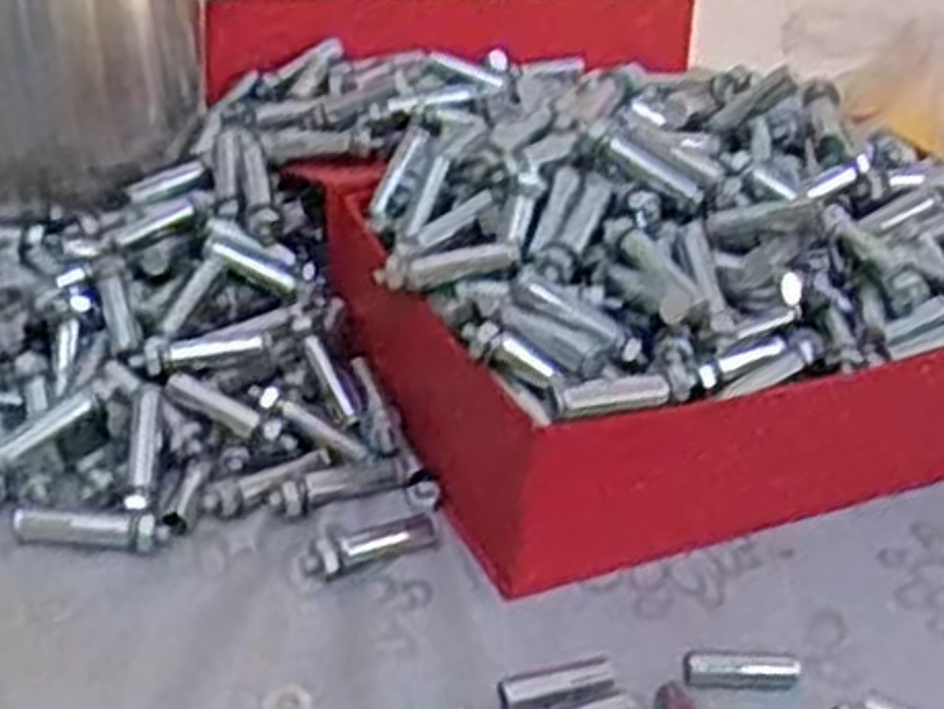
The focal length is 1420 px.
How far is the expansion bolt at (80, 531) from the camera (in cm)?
51.8
